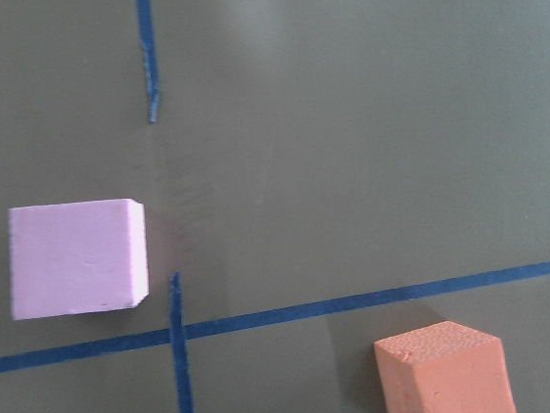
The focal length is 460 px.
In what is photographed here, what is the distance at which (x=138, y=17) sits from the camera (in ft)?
1.04

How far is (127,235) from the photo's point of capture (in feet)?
0.81

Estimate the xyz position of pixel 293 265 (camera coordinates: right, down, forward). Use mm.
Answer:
(13, 42, 322)

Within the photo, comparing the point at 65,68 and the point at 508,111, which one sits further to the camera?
the point at 508,111

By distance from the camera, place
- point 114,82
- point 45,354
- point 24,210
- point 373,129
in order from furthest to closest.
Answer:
1. point 373,129
2. point 114,82
3. point 45,354
4. point 24,210

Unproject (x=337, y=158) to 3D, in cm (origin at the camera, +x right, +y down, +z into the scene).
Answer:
(4.5, -3.5, 33.4)

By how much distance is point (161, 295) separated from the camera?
12.01 inches

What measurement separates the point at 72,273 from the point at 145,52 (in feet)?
0.53

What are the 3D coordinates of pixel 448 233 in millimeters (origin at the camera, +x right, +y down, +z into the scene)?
(129, 20, 344)

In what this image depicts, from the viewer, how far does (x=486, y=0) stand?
1.197 ft

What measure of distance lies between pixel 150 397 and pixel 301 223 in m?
0.15

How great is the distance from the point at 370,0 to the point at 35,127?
0.853ft

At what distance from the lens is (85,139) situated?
0.998 feet

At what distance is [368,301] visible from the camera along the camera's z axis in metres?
0.33

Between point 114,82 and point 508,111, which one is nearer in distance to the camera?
point 114,82

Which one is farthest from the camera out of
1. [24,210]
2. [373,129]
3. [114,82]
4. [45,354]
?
[373,129]

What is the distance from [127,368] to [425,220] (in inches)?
9.18

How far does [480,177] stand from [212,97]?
210 millimetres

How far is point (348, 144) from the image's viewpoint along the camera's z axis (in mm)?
336

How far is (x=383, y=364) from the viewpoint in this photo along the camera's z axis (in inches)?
12.36

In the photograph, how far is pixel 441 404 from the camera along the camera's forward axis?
0.27m

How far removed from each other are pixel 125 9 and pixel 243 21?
0.08 m
